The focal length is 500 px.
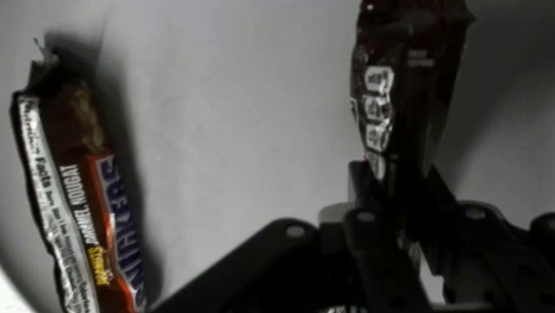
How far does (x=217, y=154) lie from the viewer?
0.202 metres

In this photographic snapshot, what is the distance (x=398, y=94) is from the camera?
13.0cm

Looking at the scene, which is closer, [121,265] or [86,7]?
[86,7]

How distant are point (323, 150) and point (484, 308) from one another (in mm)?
110

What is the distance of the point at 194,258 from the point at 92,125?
7.7cm

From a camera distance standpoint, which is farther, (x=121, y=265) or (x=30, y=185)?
(x=121, y=265)

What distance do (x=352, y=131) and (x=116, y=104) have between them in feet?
0.304

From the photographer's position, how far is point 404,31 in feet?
0.411

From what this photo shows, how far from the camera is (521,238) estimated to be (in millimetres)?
119

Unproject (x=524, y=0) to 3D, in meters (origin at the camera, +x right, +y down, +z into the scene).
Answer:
(0.082, -0.052, 0.160)

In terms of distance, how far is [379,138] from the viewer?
138 millimetres

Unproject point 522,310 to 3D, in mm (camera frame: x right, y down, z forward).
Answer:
(41, 26, 83)

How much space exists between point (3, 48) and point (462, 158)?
0.176 m

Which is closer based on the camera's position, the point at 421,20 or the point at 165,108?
the point at 421,20

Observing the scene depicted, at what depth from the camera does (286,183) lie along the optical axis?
0.204 m

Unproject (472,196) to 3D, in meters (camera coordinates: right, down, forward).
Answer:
(0.079, 0.016, 0.198)

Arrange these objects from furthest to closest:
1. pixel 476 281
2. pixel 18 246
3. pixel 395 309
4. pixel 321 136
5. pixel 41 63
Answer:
pixel 18 246
pixel 321 136
pixel 41 63
pixel 476 281
pixel 395 309

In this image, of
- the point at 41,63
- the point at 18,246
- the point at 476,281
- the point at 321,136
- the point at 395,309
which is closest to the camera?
the point at 395,309

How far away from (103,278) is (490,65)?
17.4 centimetres

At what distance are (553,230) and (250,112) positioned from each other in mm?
114

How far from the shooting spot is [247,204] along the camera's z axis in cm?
21.1

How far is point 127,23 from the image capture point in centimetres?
18.3

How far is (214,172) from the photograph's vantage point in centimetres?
20.6
